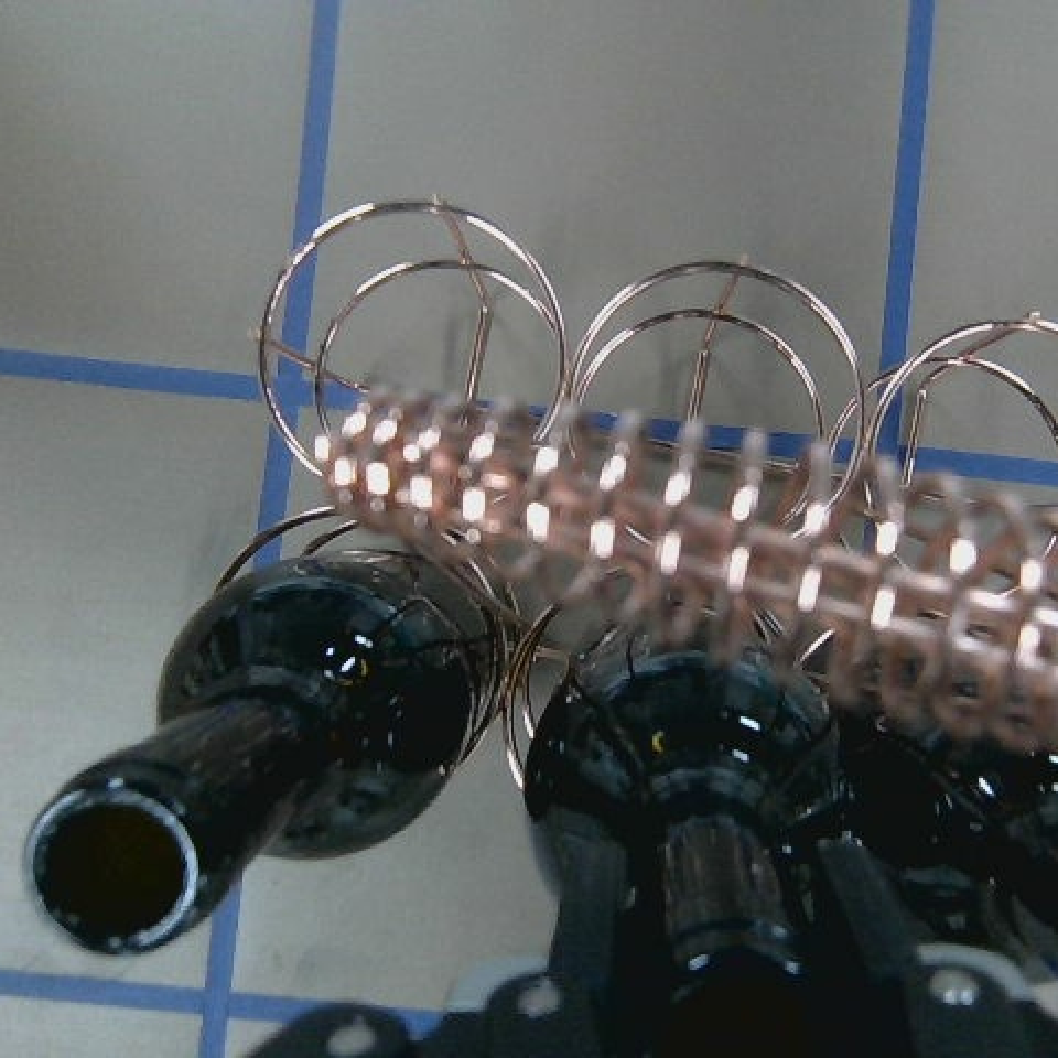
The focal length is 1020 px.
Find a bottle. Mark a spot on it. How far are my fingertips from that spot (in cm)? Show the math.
Where the fingertips would meet: pixel (716, 905), depth ~ 16.0 cm
Bottle: pixel (329, 684), depth ~ 21.4 cm
Forward = object depth - fingertip depth = 21.4 - 16.0 = 5.4 cm
Right of the fingertips ~ -7.8 cm
Down from the fingertips ~ -2.6 cm
Total distance = sqrt(forward**2 + right**2 + down**2) = sqrt(5.4**2 + (-7.8)**2 + (-2.6)**2) = 9.8 cm
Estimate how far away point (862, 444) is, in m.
0.39
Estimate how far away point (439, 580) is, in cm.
26.5
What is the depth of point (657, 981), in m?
0.12
